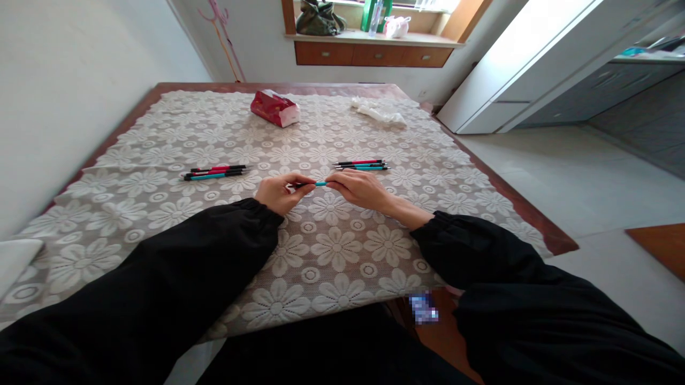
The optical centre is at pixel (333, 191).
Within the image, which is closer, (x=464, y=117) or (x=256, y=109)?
(x=256, y=109)

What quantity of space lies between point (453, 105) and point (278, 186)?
2307 mm

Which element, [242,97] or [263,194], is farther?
[242,97]

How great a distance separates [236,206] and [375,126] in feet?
1.653

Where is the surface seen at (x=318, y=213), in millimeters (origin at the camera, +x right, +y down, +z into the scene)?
(-30, 58, 333)

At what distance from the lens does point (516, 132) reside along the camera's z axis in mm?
1877

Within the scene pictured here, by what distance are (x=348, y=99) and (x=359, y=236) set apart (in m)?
0.659

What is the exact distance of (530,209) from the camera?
1.257 ft

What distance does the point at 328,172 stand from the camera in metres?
0.402

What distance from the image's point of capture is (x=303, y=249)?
0.947ft

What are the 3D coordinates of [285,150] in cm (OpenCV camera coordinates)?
(-12.7, -14.2, 43.5)

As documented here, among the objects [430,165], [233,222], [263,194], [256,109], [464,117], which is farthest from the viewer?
[464,117]

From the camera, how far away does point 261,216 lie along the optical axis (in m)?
0.255

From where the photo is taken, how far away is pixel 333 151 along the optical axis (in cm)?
44.6

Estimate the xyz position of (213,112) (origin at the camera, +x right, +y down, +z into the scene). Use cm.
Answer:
(-37.3, -32.5, 51.3)

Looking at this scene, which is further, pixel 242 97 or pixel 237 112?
pixel 242 97

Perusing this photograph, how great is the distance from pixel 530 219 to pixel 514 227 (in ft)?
0.189

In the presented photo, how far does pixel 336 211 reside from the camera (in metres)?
0.339

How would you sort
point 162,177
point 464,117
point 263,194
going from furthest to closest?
point 464,117 > point 162,177 > point 263,194

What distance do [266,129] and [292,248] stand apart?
0.430m

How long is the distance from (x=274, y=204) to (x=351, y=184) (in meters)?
0.137

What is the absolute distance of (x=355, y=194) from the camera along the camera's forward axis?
0.298m

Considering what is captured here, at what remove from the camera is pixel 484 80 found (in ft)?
4.669
